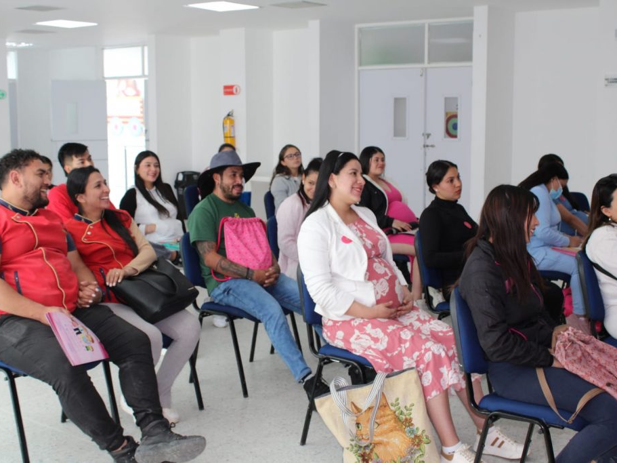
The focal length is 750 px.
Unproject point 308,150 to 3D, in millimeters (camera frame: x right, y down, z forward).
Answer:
(0, -1200, 11126)

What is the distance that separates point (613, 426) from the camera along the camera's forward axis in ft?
8.42

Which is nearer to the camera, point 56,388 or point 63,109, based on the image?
point 56,388

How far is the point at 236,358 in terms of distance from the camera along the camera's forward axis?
14.2 ft

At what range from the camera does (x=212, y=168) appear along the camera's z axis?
4244mm

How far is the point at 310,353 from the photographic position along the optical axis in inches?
187

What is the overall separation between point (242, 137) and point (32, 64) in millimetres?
6248

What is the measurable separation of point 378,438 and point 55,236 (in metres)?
1.64

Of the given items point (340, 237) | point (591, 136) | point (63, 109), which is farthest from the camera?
point (63, 109)

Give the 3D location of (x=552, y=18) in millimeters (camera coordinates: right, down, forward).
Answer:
(3055, -2658, 9449)

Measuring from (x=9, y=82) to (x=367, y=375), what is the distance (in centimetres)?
1403

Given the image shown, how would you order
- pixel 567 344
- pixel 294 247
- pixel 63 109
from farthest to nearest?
pixel 63 109 → pixel 294 247 → pixel 567 344

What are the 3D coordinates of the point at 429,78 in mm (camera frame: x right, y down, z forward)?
(1684, -2138, 10543)

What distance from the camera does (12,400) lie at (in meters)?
3.04

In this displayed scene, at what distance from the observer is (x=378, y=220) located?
18.6 feet

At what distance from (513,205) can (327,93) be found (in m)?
7.98

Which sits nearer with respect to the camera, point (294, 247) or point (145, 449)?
point (145, 449)

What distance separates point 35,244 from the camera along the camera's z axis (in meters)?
3.20

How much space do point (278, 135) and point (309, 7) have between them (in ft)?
9.95

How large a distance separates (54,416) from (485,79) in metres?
7.10

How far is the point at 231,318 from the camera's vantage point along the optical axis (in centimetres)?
398

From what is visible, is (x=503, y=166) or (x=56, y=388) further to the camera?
(x=503, y=166)

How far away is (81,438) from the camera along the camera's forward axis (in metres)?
3.47
